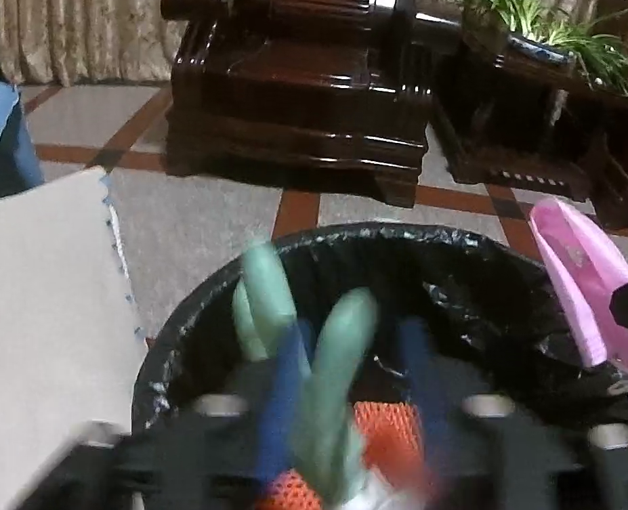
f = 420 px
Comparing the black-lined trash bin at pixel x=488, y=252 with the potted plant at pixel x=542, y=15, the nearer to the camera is the black-lined trash bin.
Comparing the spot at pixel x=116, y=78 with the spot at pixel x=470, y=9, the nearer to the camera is the spot at pixel x=470, y=9.
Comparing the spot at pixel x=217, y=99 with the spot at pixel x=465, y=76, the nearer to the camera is the spot at pixel x=217, y=99.
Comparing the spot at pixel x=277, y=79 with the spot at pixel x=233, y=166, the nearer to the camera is the spot at pixel x=277, y=79.
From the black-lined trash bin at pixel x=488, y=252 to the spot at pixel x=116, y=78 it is 2.2 m.
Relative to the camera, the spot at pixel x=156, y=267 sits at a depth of 1.0 m.
